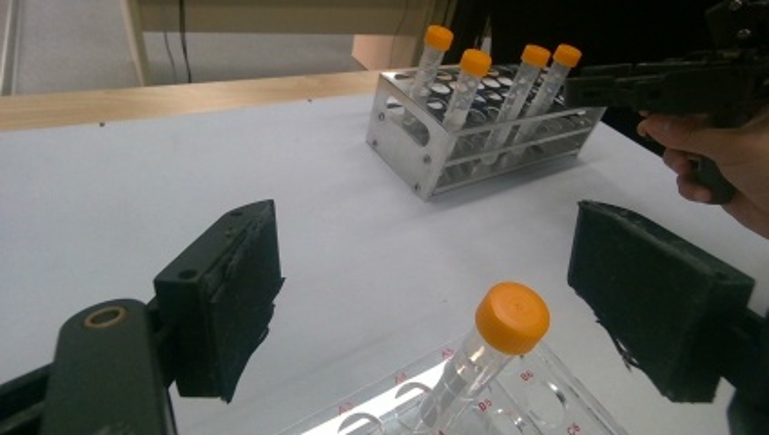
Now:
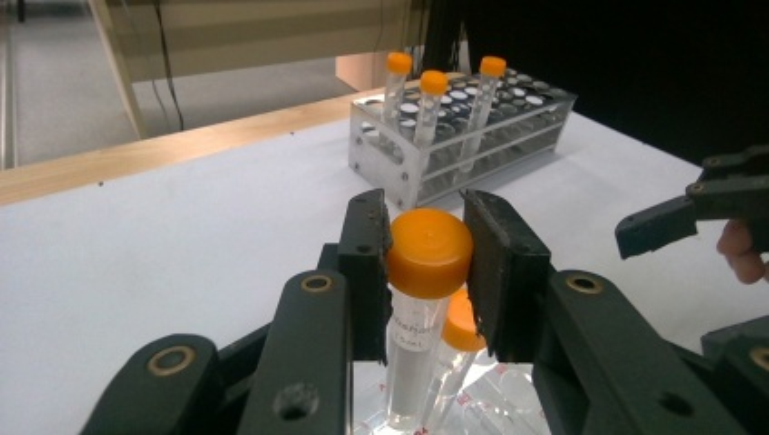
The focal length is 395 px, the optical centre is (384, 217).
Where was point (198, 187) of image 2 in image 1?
[206, 142]
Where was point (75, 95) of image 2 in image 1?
[82, 37]
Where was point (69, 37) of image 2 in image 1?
out of view
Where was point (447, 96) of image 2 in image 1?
[480, 82]
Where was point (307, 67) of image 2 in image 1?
[323, 42]
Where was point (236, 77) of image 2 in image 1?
[250, 42]
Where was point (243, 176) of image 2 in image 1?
[255, 138]
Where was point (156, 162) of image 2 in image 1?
[163, 111]
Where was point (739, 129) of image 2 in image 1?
hidden
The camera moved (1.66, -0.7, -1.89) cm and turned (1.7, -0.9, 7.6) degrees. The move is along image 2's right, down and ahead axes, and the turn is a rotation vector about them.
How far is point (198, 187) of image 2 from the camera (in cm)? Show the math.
Same point in image 1: (206, 142)
Lens distortion: small
With the camera's turn undone = (206, 142) rotated by (-1.7, 0.9, -7.6) degrees = (207, 178)
Parallax in x = 207 - 198 = 9 px, too small to triangulate
Estimated depth ≈ 37.5 cm
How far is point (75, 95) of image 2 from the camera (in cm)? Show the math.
Same point in image 1: (82, 37)
Lens distortion: small
With the camera's turn undone = (82, 37) rotated by (-1.7, 0.9, -7.6) degrees = (75, 93)
Parallax in y = 93 - 95 = -2 px, too small to triangulate
Estimated depth ≈ 196.4 cm
